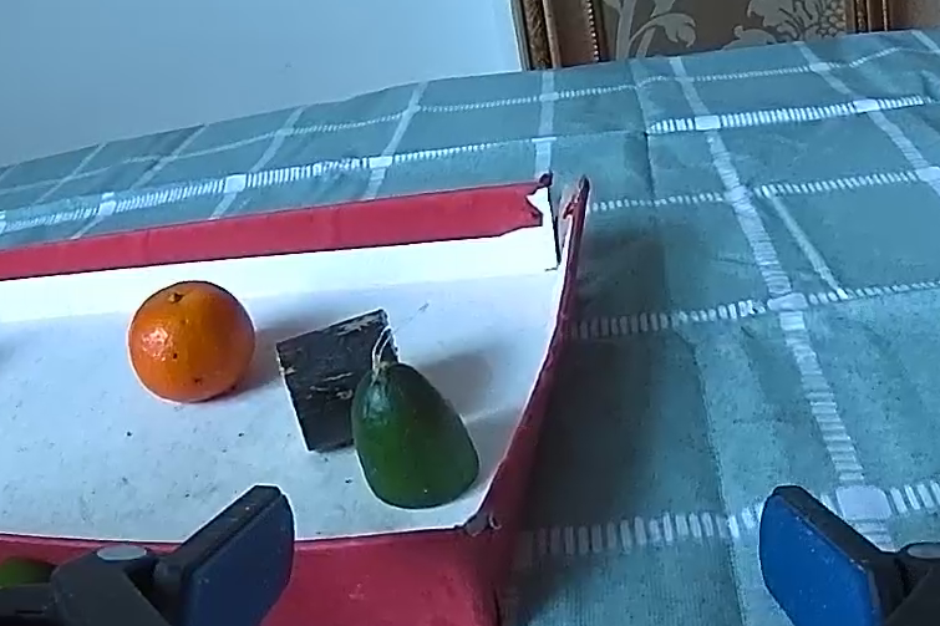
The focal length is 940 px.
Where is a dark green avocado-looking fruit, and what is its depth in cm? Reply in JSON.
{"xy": [416, 452], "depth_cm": 23.0}
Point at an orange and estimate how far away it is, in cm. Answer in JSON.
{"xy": [188, 334], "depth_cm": 28.7}
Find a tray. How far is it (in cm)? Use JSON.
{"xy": [36, 447], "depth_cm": 28.6}
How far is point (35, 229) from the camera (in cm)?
51.5
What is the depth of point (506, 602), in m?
0.202
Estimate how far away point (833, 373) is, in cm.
26.5
